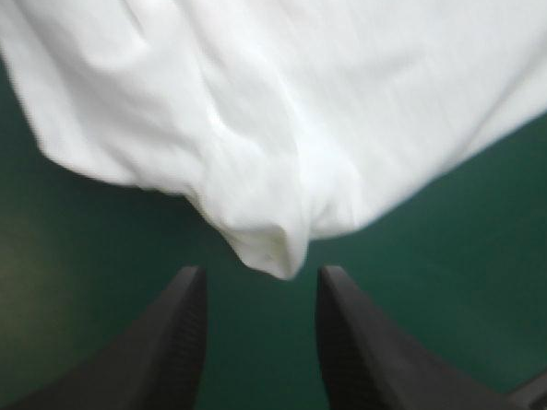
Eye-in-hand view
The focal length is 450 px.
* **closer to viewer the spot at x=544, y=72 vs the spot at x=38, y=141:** spot at x=38, y=141
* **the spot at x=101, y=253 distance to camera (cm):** 22.9
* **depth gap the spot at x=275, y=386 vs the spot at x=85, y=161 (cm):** 6.1
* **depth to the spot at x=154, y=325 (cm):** 8.7
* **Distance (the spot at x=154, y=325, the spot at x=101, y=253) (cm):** 15.5
